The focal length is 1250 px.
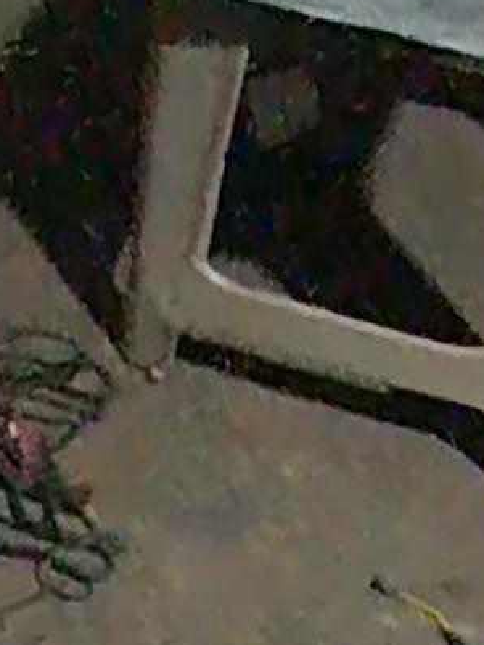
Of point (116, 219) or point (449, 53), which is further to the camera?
point (116, 219)

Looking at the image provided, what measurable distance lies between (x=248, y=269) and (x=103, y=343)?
136mm

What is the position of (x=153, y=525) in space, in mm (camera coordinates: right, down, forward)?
(-65, 150, 924)

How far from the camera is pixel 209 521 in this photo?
3.034 feet

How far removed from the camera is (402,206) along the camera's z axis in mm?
828

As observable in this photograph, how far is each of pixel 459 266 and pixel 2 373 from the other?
0.36 metres

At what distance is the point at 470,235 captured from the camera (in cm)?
82.4

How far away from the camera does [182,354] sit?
0.96m

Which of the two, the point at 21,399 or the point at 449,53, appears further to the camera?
the point at 21,399

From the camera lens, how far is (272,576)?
90.4 centimetres

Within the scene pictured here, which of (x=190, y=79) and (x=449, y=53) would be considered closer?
(x=449, y=53)

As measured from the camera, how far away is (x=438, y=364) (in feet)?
2.94

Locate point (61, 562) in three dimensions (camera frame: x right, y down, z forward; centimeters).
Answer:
(-13.2, 17.6, 91.4)

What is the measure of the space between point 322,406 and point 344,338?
0.211 feet

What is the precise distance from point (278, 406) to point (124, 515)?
5.57 inches

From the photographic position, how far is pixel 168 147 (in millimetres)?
879

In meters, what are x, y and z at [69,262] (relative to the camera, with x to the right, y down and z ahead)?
(-0.133, -0.046, 0.969)

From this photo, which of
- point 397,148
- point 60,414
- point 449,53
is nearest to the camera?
point 449,53

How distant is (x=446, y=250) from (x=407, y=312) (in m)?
0.06

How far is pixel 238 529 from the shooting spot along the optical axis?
3.024 ft

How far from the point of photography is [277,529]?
36.22 inches

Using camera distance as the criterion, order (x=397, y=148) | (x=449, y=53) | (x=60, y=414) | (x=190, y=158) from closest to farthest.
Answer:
(x=449, y=53) < (x=397, y=148) < (x=190, y=158) < (x=60, y=414)

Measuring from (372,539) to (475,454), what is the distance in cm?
9.8
